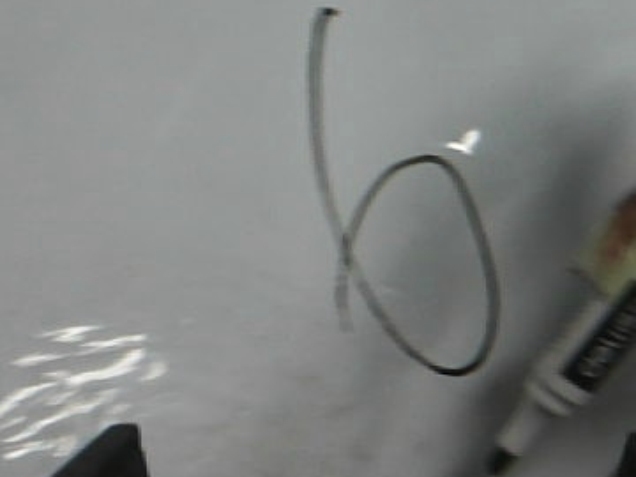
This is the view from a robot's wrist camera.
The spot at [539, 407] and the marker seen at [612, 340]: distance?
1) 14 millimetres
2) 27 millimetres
2
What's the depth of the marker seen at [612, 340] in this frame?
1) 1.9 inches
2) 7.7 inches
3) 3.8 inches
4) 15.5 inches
2
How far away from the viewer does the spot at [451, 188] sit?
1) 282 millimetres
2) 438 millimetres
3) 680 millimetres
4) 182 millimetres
1
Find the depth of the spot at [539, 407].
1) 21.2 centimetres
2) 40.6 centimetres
1
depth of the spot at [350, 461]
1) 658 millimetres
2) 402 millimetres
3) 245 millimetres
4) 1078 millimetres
3
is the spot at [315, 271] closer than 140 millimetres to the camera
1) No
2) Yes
1
